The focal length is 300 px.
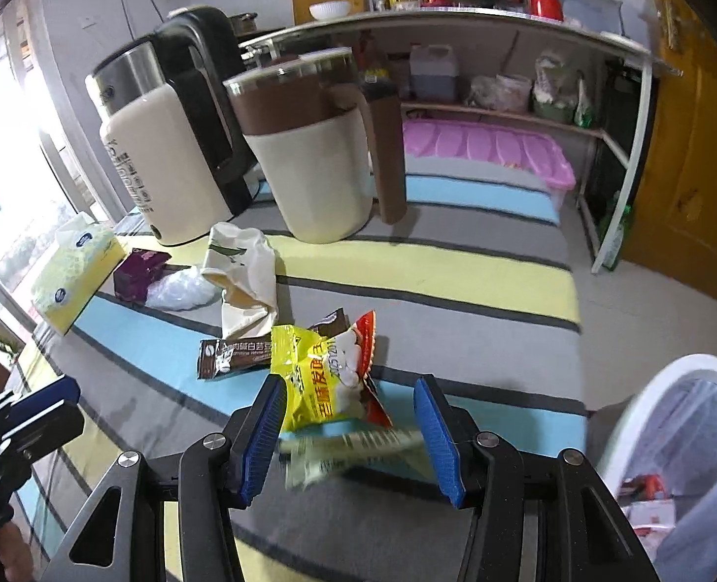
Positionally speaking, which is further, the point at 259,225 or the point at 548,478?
the point at 259,225

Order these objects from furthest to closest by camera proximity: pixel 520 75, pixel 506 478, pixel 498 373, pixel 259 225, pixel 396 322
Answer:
pixel 520 75, pixel 259 225, pixel 396 322, pixel 498 373, pixel 506 478

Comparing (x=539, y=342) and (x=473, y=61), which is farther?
(x=473, y=61)

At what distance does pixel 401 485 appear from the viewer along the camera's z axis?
0.112m

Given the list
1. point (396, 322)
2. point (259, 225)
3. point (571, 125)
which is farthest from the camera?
point (571, 125)

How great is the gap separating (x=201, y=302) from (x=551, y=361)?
0.232m

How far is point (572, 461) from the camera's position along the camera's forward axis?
0.059 m

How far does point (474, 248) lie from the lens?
0.202 m

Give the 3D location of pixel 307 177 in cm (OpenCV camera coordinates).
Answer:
(-3.2, -7.4, 18.6)

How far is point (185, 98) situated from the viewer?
19.4 centimetres

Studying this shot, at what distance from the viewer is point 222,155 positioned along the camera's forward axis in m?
0.250

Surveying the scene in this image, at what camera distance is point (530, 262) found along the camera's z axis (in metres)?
0.186

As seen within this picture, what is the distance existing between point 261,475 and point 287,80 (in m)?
0.184

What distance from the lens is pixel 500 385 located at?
0.135m

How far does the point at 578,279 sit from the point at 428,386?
0.959 meters

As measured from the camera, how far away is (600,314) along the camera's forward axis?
0.686m

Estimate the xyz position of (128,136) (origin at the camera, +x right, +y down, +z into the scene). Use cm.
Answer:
(-20.2, -14.3, 18.6)

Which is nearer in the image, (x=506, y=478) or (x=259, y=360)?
(x=506, y=478)

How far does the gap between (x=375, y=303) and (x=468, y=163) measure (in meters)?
0.203

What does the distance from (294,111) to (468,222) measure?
0.150m

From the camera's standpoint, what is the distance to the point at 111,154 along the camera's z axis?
0.663 ft

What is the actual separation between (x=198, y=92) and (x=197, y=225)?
135 mm

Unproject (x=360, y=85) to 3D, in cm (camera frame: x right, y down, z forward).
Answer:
(0.2, -10.5, 13.0)
